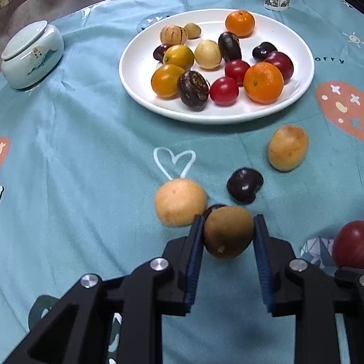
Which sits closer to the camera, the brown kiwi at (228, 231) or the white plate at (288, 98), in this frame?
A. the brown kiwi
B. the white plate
A
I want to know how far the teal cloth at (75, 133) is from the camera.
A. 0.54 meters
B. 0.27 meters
B
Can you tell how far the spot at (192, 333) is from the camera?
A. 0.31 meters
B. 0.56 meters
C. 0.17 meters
C
